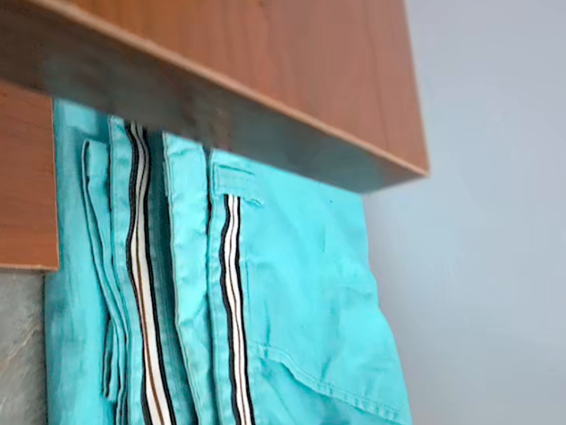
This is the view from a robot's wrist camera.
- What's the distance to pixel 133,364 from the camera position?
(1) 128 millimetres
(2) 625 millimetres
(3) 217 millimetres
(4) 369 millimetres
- 3
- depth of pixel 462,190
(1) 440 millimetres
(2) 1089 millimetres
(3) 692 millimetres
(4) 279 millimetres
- 1
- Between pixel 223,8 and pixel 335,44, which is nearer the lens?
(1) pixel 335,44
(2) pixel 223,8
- 2
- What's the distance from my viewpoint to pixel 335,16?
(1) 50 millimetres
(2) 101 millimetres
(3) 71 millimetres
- 2
